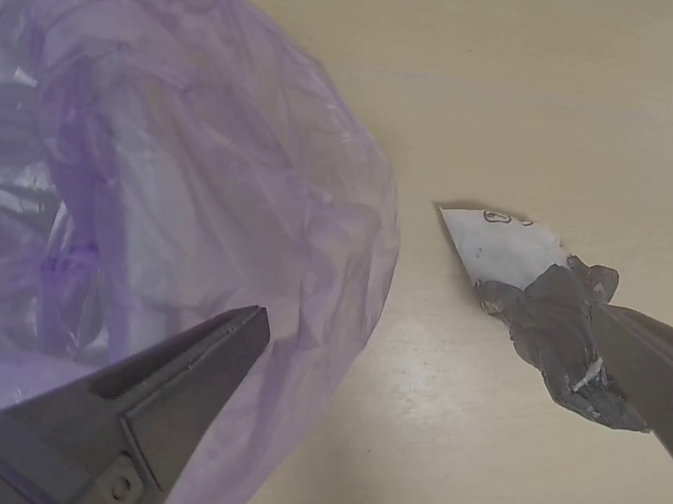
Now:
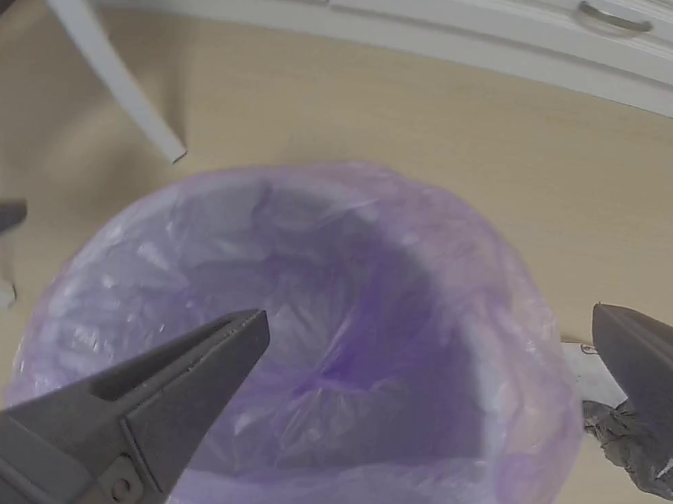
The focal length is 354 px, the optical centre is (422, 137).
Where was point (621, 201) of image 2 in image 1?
[543, 47]
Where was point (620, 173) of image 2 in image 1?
[543, 16]
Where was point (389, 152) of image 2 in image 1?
[255, 1]
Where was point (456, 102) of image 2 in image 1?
out of view
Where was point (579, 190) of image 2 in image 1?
[490, 33]
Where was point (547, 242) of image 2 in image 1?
[447, 92]
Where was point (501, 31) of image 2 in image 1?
out of view
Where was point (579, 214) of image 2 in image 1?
[489, 59]
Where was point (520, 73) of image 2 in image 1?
out of view
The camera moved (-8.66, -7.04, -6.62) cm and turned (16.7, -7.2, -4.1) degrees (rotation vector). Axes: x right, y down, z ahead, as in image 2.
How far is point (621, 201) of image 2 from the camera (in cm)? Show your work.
In image 1: (543, 47)
Lens distortion: too large to triangulate
Depth ≈ 47.0 cm
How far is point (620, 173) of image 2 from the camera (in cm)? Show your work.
In image 1: (543, 16)
Lens distortion: too large to triangulate
Depth ≈ 49.7 cm
